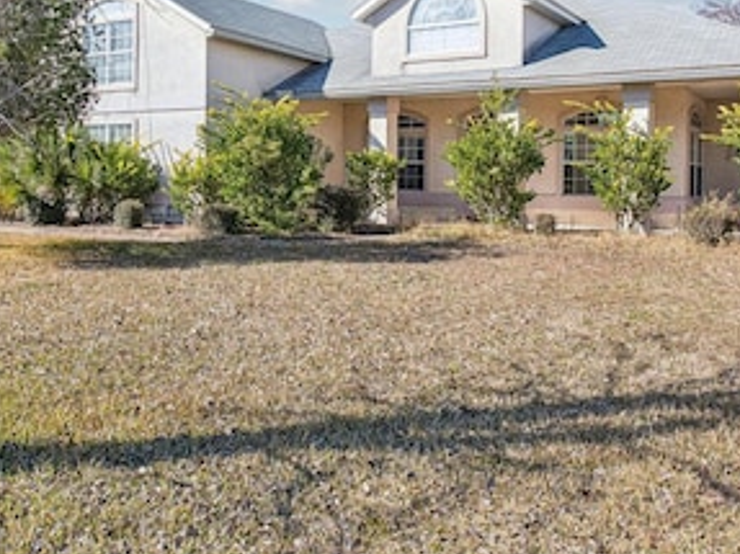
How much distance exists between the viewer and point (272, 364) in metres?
6.65

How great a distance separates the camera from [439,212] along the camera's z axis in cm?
1925

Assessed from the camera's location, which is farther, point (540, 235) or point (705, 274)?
point (540, 235)

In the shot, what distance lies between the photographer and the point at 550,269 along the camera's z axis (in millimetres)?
11312

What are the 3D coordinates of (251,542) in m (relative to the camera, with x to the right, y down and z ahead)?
(-0.52, 1.17, 3.83)

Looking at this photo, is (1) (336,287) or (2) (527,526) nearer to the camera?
(2) (527,526)

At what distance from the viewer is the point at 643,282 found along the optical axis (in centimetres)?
1028

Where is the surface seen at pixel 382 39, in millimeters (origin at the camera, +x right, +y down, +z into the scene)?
(319, -5602, 18861)

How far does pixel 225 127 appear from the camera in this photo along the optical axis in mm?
16030

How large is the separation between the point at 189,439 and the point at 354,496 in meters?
1.25

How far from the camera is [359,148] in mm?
21185

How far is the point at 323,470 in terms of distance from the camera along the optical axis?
4579 millimetres

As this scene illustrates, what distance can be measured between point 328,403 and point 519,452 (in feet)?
4.82

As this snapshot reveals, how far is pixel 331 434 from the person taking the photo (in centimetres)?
512

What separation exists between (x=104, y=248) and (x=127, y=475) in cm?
978

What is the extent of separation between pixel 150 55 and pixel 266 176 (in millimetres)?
6334

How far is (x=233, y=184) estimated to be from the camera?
15.2 m

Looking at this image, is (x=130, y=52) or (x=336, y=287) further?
(x=130, y=52)

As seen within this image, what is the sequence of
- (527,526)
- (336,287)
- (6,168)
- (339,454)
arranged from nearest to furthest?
1. (527,526)
2. (339,454)
3. (336,287)
4. (6,168)

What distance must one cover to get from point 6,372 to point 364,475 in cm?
331

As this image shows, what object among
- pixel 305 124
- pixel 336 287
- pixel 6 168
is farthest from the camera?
pixel 6 168

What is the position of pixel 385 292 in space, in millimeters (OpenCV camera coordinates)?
(200, 160, 9676)

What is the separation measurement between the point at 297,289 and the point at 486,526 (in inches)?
243
